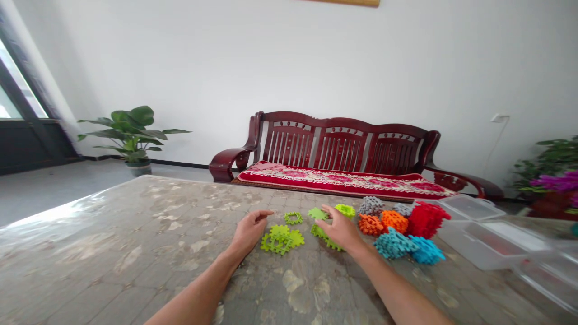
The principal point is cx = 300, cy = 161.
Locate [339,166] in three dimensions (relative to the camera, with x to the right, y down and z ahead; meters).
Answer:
(0.387, 0.071, 1.398)

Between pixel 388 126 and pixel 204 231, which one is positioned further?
pixel 388 126

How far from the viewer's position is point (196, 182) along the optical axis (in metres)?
0.627

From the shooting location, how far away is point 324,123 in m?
1.309

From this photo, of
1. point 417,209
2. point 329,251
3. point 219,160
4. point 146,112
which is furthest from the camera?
point 146,112

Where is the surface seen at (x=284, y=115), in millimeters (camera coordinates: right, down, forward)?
(-140, -535, 1274)

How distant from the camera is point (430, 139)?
129.3cm

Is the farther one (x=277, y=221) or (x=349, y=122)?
(x=349, y=122)

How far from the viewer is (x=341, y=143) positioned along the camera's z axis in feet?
4.461

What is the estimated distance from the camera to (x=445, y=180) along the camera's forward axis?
3.839 feet

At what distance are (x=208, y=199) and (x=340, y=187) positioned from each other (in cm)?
72.9

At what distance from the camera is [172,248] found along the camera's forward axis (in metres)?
0.322

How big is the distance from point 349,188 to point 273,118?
1016 millimetres

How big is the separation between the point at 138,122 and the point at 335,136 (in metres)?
1.826

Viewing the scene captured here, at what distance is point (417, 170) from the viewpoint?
137.6 centimetres

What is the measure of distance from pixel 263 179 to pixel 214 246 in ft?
2.011

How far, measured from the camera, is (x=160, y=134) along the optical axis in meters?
1.215

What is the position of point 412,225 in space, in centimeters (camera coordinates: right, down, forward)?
(32.9, 25.3, 41.7)

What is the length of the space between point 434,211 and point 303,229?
358mm

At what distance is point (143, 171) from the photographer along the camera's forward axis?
4.889ft

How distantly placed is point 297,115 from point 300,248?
1229 millimetres

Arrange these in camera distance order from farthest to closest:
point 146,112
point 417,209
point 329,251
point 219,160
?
point 146,112 → point 219,160 → point 417,209 → point 329,251

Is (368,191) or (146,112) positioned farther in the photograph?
(146,112)
